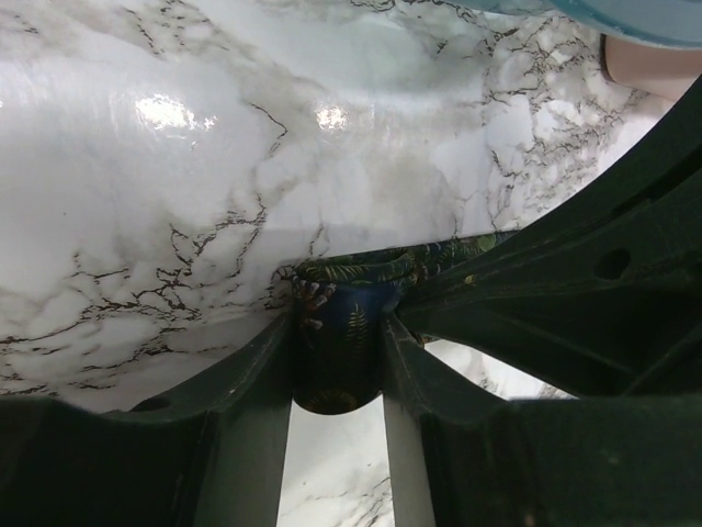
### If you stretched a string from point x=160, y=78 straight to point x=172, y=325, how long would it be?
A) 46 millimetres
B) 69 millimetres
B)

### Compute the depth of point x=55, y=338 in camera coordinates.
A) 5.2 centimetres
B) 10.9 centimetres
B)

